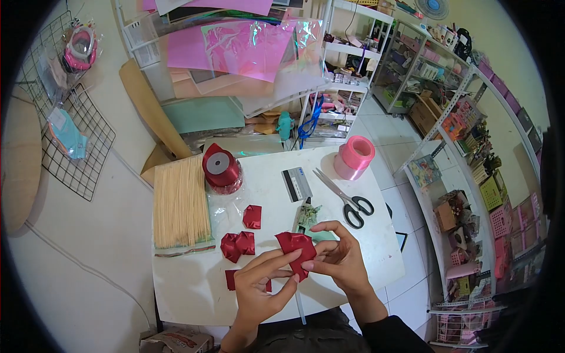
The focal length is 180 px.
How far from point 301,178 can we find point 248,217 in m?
0.15

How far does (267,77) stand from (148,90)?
2.189 ft

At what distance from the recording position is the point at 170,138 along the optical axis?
3.079 feet

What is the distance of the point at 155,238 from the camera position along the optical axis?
32.0 centimetres

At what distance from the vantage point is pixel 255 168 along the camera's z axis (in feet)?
1.46

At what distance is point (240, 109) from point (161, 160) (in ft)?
1.98

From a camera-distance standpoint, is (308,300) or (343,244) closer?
(343,244)

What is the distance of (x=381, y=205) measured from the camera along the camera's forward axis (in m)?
0.40

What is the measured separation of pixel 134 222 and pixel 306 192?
1099 mm

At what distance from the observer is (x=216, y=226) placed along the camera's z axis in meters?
0.37

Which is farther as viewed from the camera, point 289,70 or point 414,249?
point 414,249

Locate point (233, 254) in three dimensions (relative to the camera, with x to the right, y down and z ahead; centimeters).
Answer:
(-9.0, 16.1, 32.6)

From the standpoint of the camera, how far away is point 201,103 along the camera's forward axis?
913 millimetres

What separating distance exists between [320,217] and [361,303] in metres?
0.21

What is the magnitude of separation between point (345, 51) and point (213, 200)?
91.3 centimetres

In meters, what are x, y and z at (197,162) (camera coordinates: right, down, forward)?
(-0.206, -0.026, 0.428)

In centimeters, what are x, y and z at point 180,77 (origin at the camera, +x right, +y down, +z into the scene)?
(-50.1, -48.8, 73.9)

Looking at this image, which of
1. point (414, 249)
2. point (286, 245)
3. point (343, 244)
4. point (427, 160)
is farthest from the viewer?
point (427, 160)

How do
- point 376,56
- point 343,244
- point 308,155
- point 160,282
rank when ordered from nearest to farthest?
point 343,244, point 160,282, point 308,155, point 376,56

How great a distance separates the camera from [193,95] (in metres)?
0.84

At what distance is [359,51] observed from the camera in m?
0.72

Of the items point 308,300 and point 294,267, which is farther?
point 308,300

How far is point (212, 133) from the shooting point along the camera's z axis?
1.29 meters
